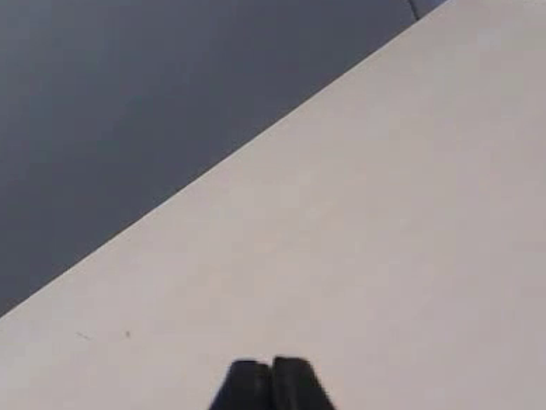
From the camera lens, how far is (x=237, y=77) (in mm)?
931

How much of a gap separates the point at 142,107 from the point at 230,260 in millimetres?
426

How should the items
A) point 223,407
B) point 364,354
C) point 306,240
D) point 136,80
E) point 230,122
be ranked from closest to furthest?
1. point 223,407
2. point 364,354
3. point 306,240
4. point 136,80
5. point 230,122

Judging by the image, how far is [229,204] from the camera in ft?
1.999

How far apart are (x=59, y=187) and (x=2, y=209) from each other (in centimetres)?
7.5

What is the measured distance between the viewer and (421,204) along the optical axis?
1.515ft

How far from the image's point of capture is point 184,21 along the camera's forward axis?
878mm

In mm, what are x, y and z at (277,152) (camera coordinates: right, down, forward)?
(4, -48, 638)

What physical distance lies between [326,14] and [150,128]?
28.2cm

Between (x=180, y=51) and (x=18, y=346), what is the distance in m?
0.438

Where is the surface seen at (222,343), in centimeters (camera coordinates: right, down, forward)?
(-3.4, 9.2, 45.7)

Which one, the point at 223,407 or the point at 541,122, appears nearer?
the point at 223,407

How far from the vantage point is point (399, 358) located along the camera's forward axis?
0.368 meters

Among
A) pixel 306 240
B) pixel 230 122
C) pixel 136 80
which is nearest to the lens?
pixel 306 240

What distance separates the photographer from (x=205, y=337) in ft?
1.553

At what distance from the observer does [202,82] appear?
0.916m

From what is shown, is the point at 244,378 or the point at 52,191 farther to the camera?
the point at 52,191

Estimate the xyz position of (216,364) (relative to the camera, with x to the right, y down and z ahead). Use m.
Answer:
(-0.036, 0.103, 0.444)

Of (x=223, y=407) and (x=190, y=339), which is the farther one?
(x=190, y=339)

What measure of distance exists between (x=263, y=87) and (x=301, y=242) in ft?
1.593

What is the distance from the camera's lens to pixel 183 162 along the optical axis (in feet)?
3.121

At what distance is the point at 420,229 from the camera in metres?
0.442
